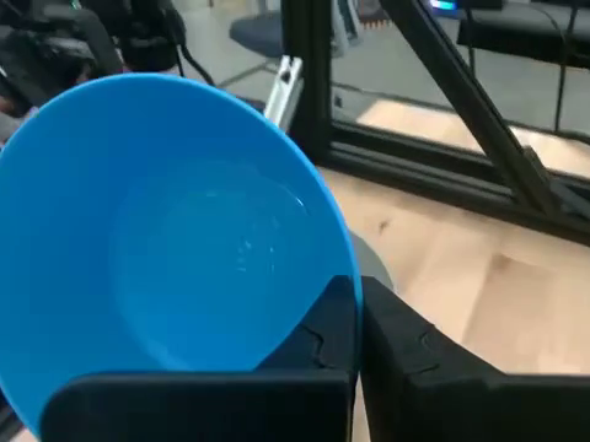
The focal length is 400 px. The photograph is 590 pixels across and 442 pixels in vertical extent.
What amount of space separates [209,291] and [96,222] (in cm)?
4.5

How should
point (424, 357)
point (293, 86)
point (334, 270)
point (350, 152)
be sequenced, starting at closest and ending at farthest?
point (424, 357)
point (334, 270)
point (293, 86)
point (350, 152)

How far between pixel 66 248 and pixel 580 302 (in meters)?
0.316

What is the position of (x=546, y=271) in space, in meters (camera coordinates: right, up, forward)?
(0.195, -0.040, 0.295)

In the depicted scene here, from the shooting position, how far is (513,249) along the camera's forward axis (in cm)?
31.5

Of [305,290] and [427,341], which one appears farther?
[305,290]

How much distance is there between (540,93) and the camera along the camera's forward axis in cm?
62.4

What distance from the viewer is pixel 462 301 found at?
0.279 m

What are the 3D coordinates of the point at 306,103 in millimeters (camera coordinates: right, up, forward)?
(11, 110, 373)

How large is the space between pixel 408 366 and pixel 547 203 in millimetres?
333

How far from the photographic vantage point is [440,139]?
1.459 feet

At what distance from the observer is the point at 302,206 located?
12.3 cm

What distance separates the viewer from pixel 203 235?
140 mm

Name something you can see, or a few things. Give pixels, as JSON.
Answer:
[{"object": "grey bowl", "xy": [376, 265]}]

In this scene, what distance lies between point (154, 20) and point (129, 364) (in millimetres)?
444

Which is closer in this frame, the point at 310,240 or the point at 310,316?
the point at 310,316

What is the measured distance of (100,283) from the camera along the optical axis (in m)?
0.144

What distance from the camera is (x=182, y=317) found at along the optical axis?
145mm
